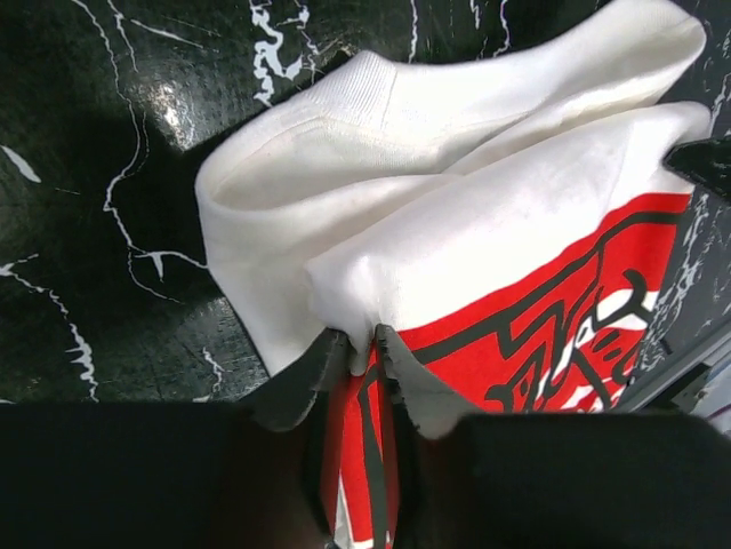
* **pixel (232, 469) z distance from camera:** 35 mm
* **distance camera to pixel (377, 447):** 168 mm
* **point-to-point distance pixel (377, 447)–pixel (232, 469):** 142 mm
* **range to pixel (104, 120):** 115 mm
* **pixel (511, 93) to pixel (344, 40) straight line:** 73 mm
